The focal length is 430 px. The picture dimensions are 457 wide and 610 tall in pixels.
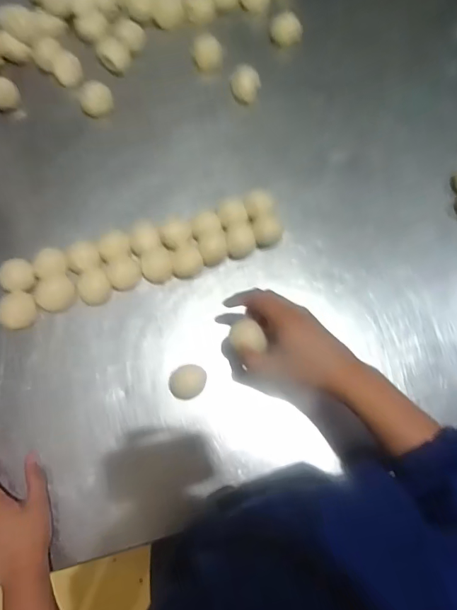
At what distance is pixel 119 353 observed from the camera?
1.758 feet

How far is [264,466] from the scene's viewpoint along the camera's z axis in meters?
0.508

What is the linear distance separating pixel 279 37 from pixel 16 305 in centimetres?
51.5

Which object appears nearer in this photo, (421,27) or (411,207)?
(411,207)

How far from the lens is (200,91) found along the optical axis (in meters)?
0.602

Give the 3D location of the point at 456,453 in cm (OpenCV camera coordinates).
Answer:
(19.0, 12.3, 36.0)

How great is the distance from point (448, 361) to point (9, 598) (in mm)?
550

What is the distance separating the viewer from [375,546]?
24.4 cm

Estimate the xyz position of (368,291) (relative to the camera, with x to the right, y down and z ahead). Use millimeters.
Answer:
(182, -18, 565)

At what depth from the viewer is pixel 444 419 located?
0.527m

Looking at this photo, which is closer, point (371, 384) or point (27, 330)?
point (371, 384)

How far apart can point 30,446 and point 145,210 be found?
0.319 m

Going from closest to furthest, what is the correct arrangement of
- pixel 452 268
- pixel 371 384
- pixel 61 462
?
pixel 371 384 → pixel 61 462 → pixel 452 268

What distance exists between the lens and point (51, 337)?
534 millimetres

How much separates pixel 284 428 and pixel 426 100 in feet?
1.713

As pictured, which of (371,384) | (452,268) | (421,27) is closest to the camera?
(371,384)

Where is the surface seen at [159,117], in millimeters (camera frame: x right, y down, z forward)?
(-95, -258, 598)

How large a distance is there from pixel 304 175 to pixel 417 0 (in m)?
0.361

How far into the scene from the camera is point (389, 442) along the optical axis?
15.18 inches

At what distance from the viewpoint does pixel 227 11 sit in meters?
0.633

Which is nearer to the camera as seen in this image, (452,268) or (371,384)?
(371,384)

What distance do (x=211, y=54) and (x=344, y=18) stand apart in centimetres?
25.1

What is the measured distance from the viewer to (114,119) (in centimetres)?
59.3
